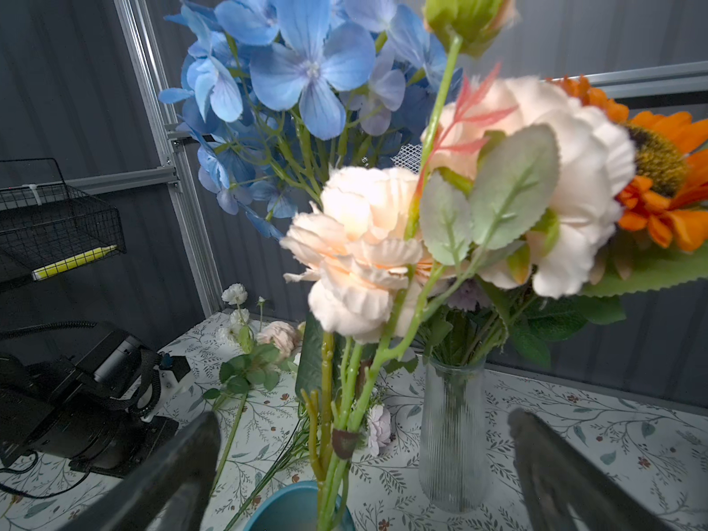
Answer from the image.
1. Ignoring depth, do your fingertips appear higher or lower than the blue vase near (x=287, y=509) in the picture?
Higher.
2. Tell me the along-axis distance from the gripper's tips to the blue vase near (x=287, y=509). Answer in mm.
43 mm.
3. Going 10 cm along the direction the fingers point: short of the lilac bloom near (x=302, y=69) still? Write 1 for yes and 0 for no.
0
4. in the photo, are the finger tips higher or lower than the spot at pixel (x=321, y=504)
Higher.
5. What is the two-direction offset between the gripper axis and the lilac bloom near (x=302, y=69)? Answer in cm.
2.9 cm to the left, 9.9 cm up.
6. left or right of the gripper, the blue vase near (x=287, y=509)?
Left.
